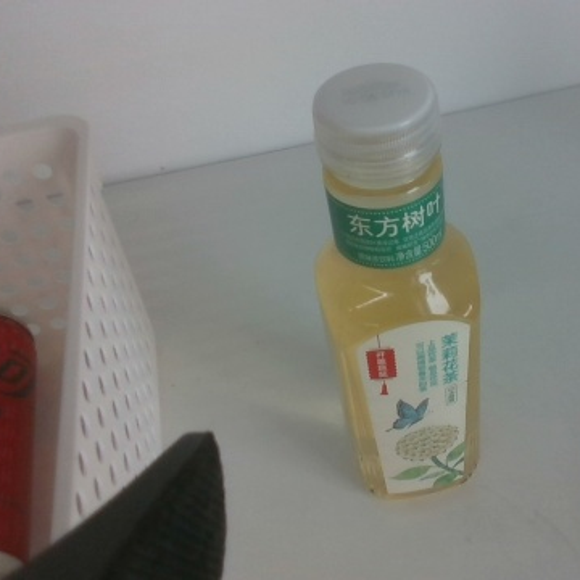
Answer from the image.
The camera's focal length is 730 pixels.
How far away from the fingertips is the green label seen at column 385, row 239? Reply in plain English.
The green label seen at column 385, row 239 is 12.2 centimeters away.
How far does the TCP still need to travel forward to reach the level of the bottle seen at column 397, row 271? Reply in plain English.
Still 12.8 centimeters.
